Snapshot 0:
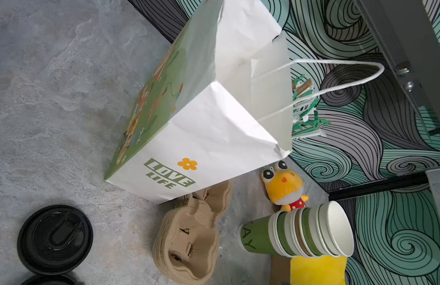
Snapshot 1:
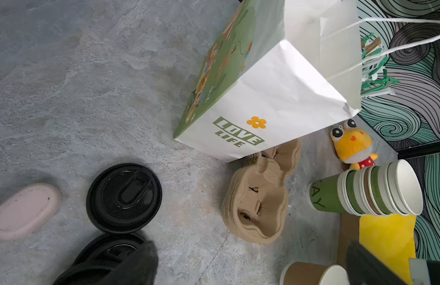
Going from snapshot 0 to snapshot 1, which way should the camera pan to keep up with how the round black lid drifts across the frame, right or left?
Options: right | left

right

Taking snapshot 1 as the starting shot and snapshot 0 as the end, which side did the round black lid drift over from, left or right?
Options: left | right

right

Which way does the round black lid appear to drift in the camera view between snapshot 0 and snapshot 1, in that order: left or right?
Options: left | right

right

